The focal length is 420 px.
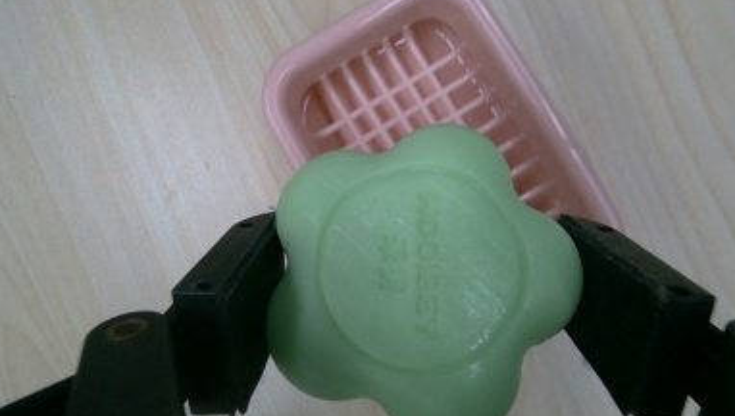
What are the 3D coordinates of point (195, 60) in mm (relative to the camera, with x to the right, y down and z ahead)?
(-72, -61, 175)

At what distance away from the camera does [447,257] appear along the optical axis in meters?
0.07

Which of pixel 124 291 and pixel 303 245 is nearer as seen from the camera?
pixel 303 245

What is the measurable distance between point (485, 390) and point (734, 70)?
0.18 meters

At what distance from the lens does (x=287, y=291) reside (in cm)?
7.8

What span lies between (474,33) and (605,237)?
0.09 meters

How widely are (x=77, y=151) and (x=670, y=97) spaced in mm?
247

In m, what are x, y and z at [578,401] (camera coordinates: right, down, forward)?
(0.086, 0.079, 0.167)

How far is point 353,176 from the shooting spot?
7.7 centimetres

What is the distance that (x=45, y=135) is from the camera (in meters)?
0.18

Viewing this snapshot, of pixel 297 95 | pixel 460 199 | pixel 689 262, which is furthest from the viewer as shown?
pixel 689 262

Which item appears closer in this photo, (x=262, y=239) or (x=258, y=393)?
(x=262, y=239)

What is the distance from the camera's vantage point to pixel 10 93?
17.8 centimetres

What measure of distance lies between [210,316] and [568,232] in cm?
7.1

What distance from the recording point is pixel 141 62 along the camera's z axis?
176 mm

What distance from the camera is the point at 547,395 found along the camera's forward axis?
0.17 m

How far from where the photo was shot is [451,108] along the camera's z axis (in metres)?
0.15

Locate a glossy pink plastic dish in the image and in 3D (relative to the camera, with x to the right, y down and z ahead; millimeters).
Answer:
[378,68], at (4, -51, 154)
